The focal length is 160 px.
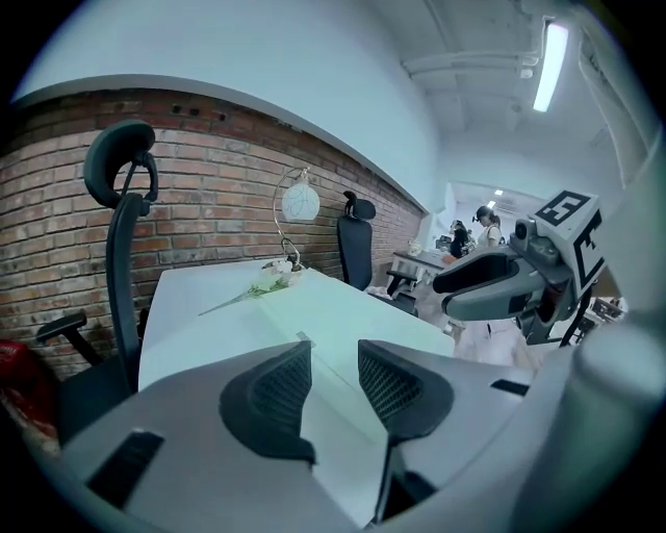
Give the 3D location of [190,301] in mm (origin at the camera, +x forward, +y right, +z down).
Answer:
(321, -374, 93)

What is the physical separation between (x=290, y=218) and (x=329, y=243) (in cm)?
60.5

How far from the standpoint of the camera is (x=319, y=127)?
1.996 feet

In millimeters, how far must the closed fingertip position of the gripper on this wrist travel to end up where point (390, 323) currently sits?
250

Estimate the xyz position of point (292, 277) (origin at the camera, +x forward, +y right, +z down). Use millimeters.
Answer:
(431, -116, 33)

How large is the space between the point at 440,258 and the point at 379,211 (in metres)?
1.120

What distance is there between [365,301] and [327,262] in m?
0.754

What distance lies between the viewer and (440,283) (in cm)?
16.8

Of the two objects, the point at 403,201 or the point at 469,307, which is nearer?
the point at 469,307

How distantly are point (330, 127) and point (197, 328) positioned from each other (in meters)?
0.959

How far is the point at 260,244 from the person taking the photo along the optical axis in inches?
28.85

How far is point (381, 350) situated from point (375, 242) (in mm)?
1578

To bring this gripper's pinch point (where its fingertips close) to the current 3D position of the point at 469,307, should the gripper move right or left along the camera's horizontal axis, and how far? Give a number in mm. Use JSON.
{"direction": "right", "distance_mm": 112}

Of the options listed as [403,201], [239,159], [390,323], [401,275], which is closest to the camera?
[390,323]

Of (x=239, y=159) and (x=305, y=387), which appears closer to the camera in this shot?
(x=305, y=387)

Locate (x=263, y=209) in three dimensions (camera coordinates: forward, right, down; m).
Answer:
(0.693, -0.338, -0.269)

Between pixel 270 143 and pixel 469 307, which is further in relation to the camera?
pixel 270 143

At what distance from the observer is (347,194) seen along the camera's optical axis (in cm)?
89.5

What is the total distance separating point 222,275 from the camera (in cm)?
49.4

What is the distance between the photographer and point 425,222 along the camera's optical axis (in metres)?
2.622

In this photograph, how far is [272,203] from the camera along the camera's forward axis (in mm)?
712

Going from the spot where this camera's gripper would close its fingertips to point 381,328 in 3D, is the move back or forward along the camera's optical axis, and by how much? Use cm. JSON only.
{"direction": "forward", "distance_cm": 18.9}

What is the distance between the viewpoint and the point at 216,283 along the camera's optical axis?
433 millimetres

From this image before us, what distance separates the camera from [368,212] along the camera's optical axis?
104.9cm

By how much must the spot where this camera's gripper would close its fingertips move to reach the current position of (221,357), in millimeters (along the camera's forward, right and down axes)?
(101, -200, 103)

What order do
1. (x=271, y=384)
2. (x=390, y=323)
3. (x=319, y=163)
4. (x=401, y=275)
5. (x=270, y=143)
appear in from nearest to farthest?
(x=271, y=384) → (x=390, y=323) → (x=270, y=143) → (x=319, y=163) → (x=401, y=275)

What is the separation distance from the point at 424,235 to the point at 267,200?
2820mm
